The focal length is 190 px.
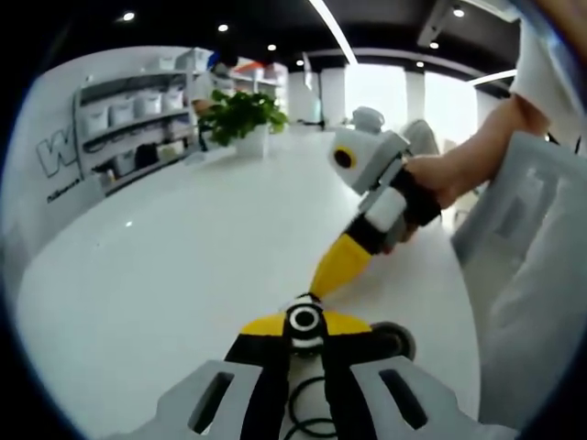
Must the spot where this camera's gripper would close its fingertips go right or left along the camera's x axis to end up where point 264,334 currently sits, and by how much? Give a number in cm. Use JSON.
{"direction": "left", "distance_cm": 2.0}

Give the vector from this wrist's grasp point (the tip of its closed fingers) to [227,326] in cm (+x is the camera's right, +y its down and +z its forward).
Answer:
(-6.1, 2.3, 1.9)

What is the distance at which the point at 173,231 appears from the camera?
10.56 inches

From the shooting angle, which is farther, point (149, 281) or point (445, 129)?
point (445, 129)

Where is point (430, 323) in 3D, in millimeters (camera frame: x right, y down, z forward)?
(107, 80, 120)

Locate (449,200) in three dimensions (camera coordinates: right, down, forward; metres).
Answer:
(0.165, -0.028, 0.169)

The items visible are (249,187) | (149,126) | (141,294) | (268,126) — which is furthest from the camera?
(149,126)

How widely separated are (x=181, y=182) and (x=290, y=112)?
15.893 feet

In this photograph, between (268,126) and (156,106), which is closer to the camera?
(268,126)

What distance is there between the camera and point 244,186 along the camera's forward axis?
42.6 centimetres

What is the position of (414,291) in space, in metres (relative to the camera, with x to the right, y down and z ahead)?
(0.105, 0.061, 0.151)

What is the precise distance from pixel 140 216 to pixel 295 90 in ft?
16.956

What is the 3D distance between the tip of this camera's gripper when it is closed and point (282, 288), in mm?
59

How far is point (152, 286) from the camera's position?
0.546 ft

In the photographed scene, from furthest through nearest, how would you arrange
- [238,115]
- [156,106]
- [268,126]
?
1. [156,106]
2. [268,126]
3. [238,115]

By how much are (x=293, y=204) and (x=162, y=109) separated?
7.494ft

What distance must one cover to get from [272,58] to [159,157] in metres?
3.568

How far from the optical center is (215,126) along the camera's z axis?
64.0cm

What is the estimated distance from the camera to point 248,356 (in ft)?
0.204

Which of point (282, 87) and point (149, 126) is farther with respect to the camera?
point (282, 87)

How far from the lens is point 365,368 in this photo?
2.07 inches

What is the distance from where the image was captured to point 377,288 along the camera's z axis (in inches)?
6.39

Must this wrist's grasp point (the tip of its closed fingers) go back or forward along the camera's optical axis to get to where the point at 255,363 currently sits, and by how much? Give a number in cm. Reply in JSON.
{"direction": "back", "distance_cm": 5.7}

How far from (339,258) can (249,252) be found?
0.397 ft

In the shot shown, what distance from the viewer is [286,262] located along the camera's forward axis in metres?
0.200

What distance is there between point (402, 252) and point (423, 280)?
0.048 meters

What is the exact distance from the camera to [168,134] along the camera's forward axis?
2.072 meters
